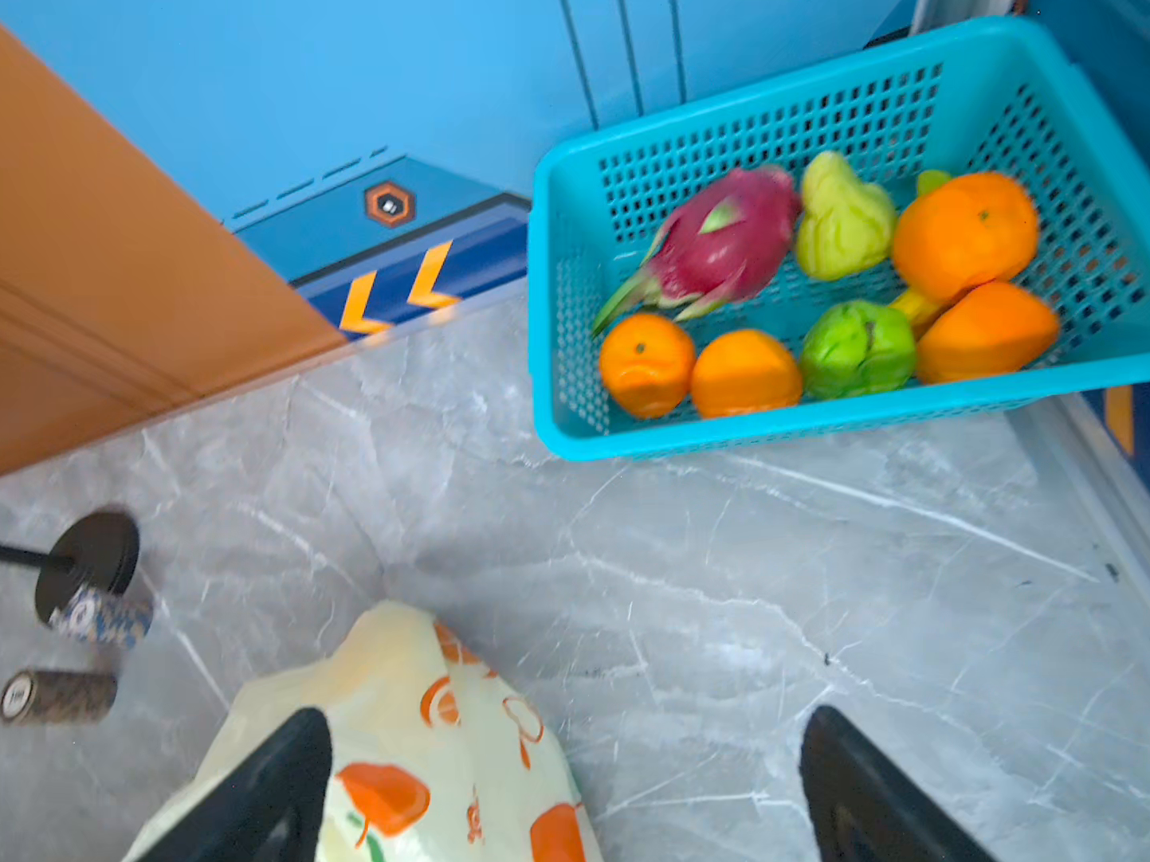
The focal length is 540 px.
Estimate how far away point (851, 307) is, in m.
0.347
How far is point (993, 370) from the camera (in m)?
0.325
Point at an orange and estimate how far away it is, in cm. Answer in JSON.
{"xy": [648, 347], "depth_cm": 40.0}
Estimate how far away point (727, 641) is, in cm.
36.0
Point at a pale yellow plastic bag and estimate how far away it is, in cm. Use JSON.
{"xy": [457, 832], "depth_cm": 23.9}
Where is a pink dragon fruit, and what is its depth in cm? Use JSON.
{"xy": [722, 240], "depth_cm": 38.9}
